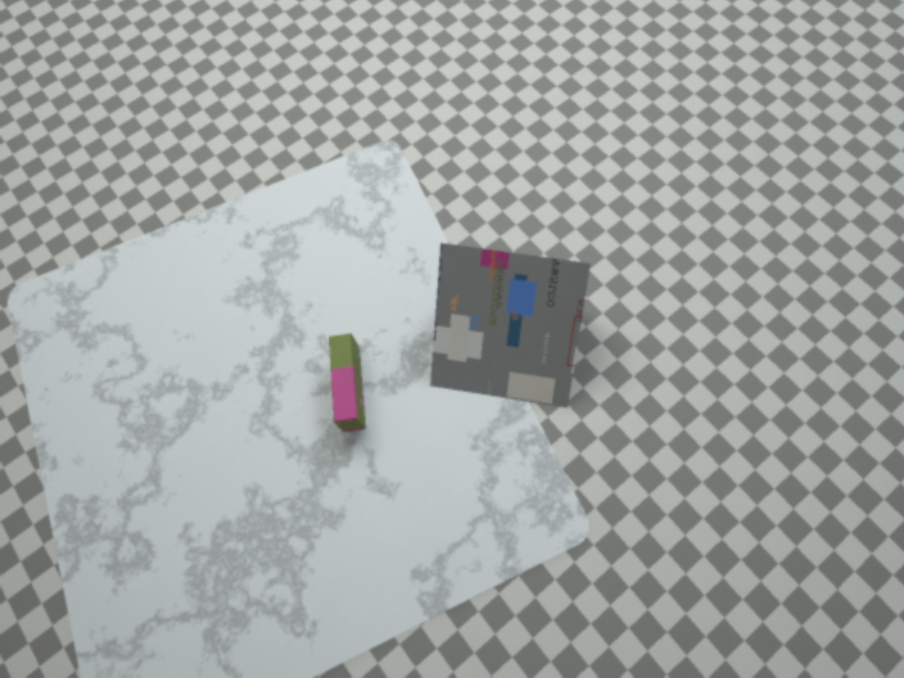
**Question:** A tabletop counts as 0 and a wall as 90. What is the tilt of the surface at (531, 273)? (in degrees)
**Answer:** 45°

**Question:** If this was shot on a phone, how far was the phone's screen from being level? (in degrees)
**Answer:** 22°

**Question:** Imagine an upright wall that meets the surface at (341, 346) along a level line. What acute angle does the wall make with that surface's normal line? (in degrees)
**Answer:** 0°

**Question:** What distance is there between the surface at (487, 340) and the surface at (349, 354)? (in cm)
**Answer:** 9 centimetres

